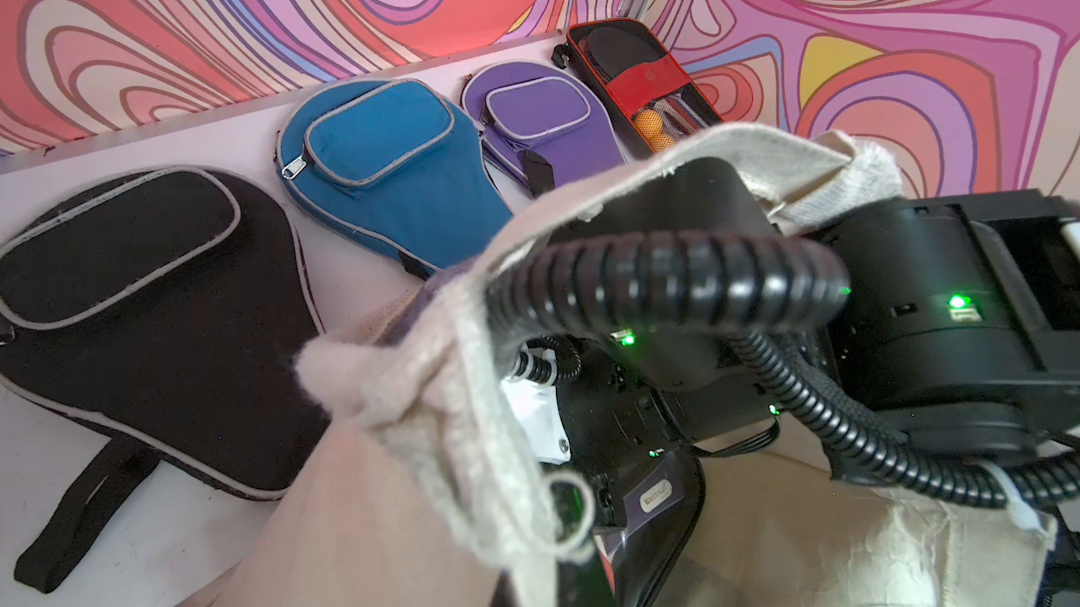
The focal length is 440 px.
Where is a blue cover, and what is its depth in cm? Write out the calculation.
Location: (378, 149)
Edge pixels: (351, 239), (445, 100)
Span in the image = √((445 - 351)² + (239 - 100)²) = 168 px
Real span ≈ 17.6 cm
Distance = focal length × real span / span in the image = 440 × 17.6 / 168 = 46.1 cm
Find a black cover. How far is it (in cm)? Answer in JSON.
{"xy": [145, 322], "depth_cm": 31.0}
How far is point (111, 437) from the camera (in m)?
0.287
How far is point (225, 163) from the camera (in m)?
0.426
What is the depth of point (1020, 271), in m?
0.140
